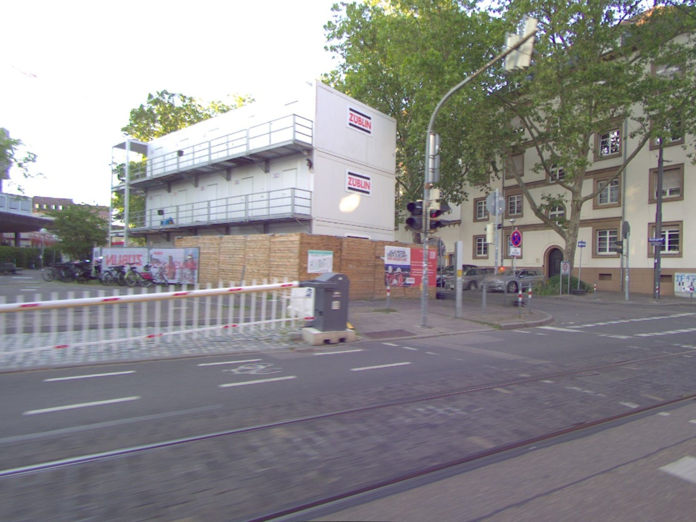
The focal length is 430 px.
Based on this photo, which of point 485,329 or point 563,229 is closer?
point 485,329

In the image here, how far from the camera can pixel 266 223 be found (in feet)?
64.1

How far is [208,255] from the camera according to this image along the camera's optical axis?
20584 mm

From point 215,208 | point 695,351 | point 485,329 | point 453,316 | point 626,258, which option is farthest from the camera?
point 626,258

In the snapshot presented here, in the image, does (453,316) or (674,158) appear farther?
(674,158)

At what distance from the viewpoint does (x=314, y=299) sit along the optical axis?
30.4 ft

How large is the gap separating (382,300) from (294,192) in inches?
236

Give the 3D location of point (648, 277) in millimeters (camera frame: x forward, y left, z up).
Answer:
(26047, -18259, -978)

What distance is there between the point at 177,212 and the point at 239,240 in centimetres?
788

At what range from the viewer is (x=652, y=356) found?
7446 millimetres

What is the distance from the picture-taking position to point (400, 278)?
19.9 meters

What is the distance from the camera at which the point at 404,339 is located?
30.5 ft

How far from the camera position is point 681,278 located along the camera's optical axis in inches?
952

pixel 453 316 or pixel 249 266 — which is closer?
pixel 453 316

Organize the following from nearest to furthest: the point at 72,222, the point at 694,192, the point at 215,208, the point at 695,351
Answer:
the point at 695,351 → the point at 215,208 → the point at 694,192 → the point at 72,222

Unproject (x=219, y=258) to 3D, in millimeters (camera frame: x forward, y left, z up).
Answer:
(19922, 5972, 112)

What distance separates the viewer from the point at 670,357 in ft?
24.1

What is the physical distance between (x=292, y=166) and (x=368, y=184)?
162 inches

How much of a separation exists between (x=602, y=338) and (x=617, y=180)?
22.7 m

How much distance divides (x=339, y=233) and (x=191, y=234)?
8.66 m

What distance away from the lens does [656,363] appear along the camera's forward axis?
6.90 meters

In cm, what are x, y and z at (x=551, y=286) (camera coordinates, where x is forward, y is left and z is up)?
(2452, -1164, -142)

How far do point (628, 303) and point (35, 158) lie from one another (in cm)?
3888
